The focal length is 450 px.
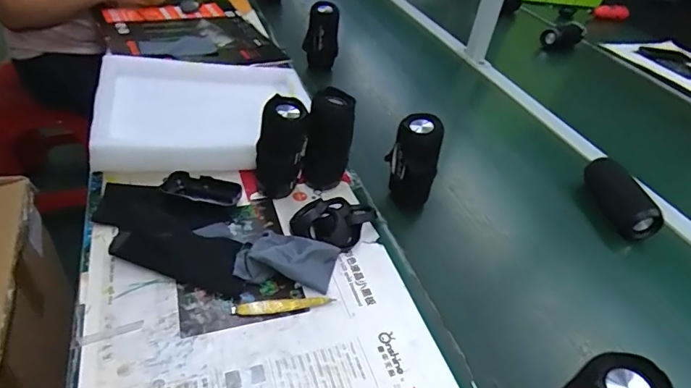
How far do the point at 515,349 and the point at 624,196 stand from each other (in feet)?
1.126

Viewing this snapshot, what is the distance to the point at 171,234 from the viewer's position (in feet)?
1.960

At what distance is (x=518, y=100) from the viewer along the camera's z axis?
1.108 meters

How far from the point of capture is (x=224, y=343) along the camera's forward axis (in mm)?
494

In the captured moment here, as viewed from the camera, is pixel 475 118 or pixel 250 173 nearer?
pixel 250 173

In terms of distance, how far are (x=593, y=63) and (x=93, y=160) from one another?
150.0cm

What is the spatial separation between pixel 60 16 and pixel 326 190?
3.254ft

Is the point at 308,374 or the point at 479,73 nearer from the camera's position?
the point at 308,374

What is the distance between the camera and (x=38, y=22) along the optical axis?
4.167 feet

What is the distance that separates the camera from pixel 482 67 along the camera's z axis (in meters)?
1.245

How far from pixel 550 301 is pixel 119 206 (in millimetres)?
765

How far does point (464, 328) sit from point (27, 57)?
56.47 inches

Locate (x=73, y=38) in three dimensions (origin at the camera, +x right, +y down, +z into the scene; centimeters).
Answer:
(-74.9, -42.8, 124.4)

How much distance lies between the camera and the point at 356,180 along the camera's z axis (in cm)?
73.7

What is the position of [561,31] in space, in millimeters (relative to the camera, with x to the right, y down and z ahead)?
(693, -521, 1447)

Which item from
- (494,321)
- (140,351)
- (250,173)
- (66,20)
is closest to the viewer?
(140,351)

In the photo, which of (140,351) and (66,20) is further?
(66,20)

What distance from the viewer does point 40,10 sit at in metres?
1.232

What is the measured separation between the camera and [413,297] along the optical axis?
56.4 cm

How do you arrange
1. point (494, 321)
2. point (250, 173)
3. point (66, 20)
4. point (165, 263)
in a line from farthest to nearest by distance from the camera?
point (66, 20), point (494, 321), point (250, 173), point (165, 263)

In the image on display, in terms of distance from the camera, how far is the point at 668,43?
1.606 metres

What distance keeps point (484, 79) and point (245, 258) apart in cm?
92.4

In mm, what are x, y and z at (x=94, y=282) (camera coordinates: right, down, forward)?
(-295, 104, 531)
